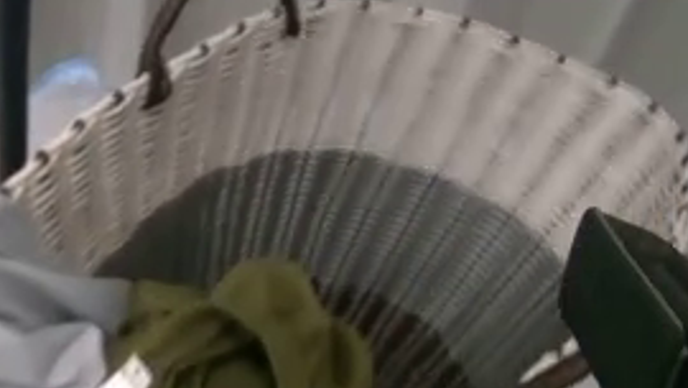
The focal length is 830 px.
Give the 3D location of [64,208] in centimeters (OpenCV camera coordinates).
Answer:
(-17.0, 0.8, 48.4)

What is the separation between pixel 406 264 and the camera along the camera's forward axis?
82.0 cm

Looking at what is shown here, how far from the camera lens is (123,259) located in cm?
60.5

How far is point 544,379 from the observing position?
1.325 ft

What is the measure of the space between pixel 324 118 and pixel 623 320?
538 mm

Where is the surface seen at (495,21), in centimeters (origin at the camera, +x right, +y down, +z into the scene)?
(20.4, -23.8, 123.2)

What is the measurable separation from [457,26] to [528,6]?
59.5 centimetres

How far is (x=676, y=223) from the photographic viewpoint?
578 millimetres

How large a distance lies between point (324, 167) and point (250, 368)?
418 millimetres

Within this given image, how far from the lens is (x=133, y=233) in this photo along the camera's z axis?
59.9 cm

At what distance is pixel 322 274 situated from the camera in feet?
2.739

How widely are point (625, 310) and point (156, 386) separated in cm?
19.7

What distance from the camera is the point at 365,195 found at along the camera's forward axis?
0.776 metres

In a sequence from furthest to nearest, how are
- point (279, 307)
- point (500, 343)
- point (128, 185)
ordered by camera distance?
1. point (500, 343)
2. point (128, 185)
3. point (279, 307)

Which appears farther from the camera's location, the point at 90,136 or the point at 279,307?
the point at 90,136

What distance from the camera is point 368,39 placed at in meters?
0.668

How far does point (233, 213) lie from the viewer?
2.360 ft

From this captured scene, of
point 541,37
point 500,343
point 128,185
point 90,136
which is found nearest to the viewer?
point 90,136

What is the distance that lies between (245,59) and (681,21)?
0.880 m

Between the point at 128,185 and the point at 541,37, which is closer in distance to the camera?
the point at 128,185

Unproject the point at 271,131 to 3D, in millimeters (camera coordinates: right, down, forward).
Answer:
(-62, -51, 683)

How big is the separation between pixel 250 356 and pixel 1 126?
0.338 metres
